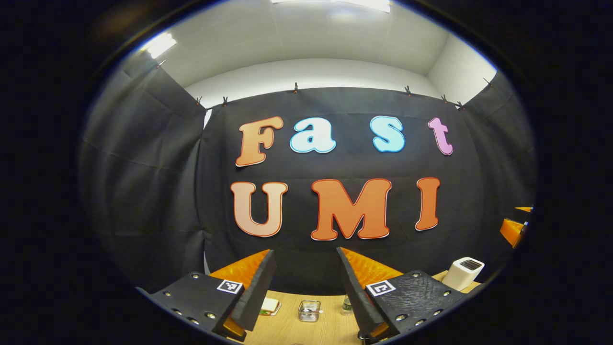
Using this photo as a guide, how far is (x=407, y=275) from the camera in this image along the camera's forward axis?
85 millimetres

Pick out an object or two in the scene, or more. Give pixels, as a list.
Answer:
- glass box (309,310)
